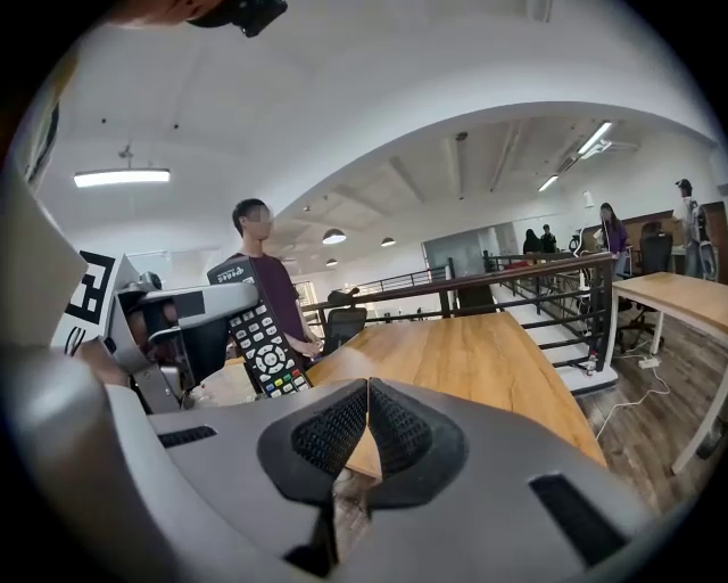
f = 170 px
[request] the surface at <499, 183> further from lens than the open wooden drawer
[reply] not found
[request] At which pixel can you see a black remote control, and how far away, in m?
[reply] <259, 343>, 0.16 m
